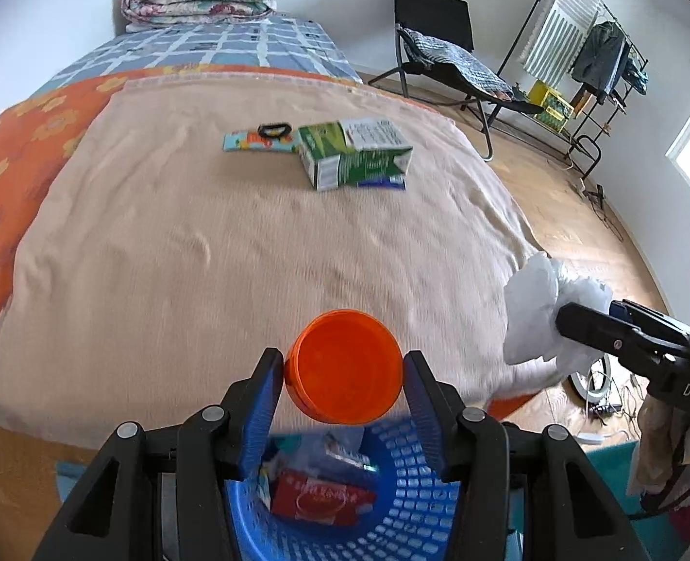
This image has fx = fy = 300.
Prompt: I'm trying to figure out if the green carton at (357,151) or the beige blanket at (194,266) is closer to the camera. Which?
Response: the beige blanket

Prompt: I'm trying to figure out if the orange plastic cup at (345,365) or the red packet at (320,501) is closer to the camera. Which?
Response: the orange plastic cup

Prompt: I'm trying to figure out if the spot at pixel (345,443) or the blue trash basket at (403,523) is closer to the camera. Which?
Response: the blue trash basket at (403,523)

Prompt: I'm trying to figure out if the flat colourful wrapper at (260,142) or the spot at pixel (406,343) is closer to the camera. Which?
Response: the spot at pixel (406,343)

